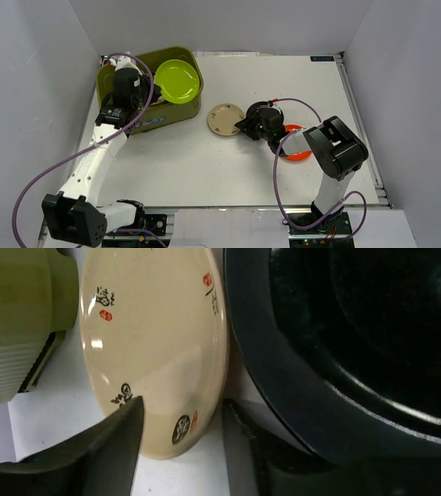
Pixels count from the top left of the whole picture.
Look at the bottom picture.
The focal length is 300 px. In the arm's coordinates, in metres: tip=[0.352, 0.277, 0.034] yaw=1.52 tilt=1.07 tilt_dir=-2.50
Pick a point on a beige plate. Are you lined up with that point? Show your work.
Beige plate: pixel (154, 331)
Going straight down, the gripper lands at: (196, 404)
Gap right in the picture ~ -0.045 m
Gap up in the picture ~ 0.037 m
Picture right, in the arm's axes = (cos(yaw), sin(yaw)) = (cos(1.52), sin(1.52)) = (0.051, 0.999)
Picture up, in the arm's axes = (-sin(yaw), cos(yaw)) = (-0.999, 0.051)
Move = gap right * picture right + gap up * picture up = -0.045 * (0.051, 0.999) + 0.037 * (-0.999, 0.051) = (-0.039, -0.043) m
Goal = tip + move = (0.352, 0.277) + (-0.039, -0.043) = (0.313, 0.234) m
Distance to move = sqrt((-0.039)**2 + (-0.043)**2) = 0.058 m
Lined up (within 0.02 m)? 0.058 >= 0.02, so no
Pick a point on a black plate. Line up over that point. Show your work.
Black plate: pixel (341, 314)
Going straight down, the gripper lands at: (196, 404)
Gap right in the picture ~ 0.071 m
Gap up in the picture ~ 0.043 m
Picture right, in the arm's axes = (cos(yaw), sin(yaw)) = (cos(1.52), sin(1.52)) = (0.051, 0.999)
Picture up, in the arm's axes = (-sin(yaw), cos(yaw)) = (-0.999, 0.051)
Move = gap right * picture right + gap up * picture up = 0.071 * (0.051, 0.999) + 0.043 * (-0.999, 0.051) = (-0.039, 0.073) m
Goal = tip + move = (0.352, 0.277) + (-0.039, 0.073) = (0.313, 0.350) m
Distance to move = sqrt((-0.039)**2 + 0.073**2) = 0.083 m
Lined up already (within 0.02 m)? 0.083 >= 0.02, so no
